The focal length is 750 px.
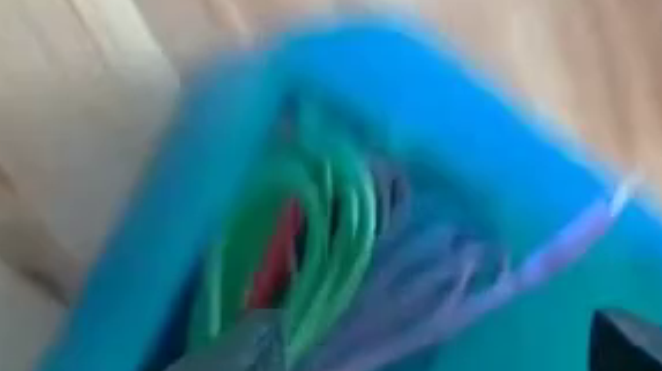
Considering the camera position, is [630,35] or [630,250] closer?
[630,250]

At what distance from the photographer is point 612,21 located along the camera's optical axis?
0.24 m

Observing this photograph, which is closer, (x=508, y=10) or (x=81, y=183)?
(x=81, y=183)

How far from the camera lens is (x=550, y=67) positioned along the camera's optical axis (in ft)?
0.77

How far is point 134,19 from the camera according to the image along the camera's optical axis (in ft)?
0.58

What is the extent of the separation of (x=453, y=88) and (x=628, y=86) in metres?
0.13

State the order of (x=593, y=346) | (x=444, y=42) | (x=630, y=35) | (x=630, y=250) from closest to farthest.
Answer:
(x=593, y=346) < (x=630, y=250) < (x=444, y=42) < (x=630, y=35)

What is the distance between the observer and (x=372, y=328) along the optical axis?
0.16 metres

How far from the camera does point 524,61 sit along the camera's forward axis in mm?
229

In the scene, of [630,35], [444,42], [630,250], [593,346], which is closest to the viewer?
[593,346]

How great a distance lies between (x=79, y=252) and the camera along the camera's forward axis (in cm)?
18.4

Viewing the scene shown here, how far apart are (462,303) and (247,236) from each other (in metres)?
0.05

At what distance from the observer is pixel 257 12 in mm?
189

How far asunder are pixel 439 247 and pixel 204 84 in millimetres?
71

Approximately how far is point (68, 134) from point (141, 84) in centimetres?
2.1

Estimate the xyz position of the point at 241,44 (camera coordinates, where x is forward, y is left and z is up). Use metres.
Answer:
(0.189, 0.022, 0.035)

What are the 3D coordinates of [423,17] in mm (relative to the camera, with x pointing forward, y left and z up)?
(210, -26, 47)

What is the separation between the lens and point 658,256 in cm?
18.0

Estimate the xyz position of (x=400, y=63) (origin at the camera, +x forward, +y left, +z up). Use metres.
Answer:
(0.144, -0.014, 0.024)

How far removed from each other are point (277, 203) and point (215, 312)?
0.02 meters

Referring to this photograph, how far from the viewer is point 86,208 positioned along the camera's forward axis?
0.18 metres

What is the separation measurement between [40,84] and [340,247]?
3.07 inches

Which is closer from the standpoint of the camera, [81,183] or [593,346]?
[593,346]
